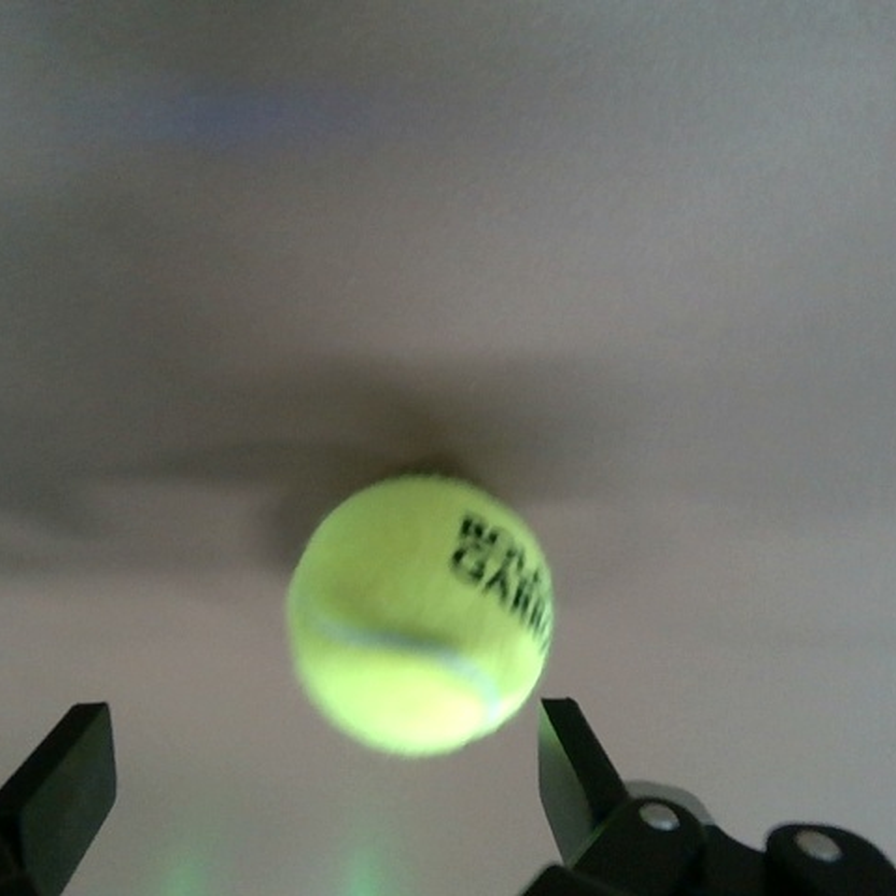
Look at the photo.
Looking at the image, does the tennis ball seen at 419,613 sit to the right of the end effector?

Yes

